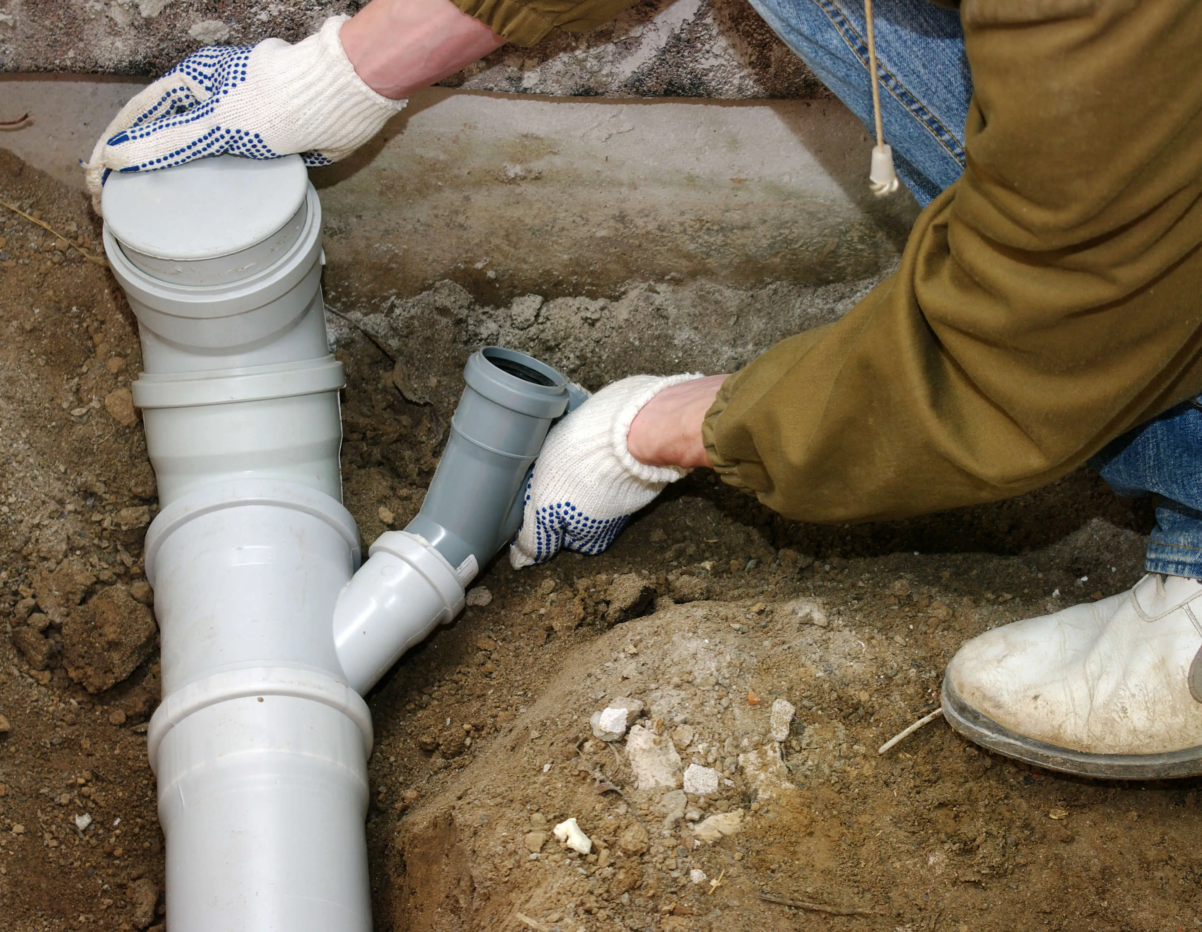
Q: Does the glove cuff at pixel <344, 92> measure less than 10 cm from side to side? Answer yes or no.
A: yes
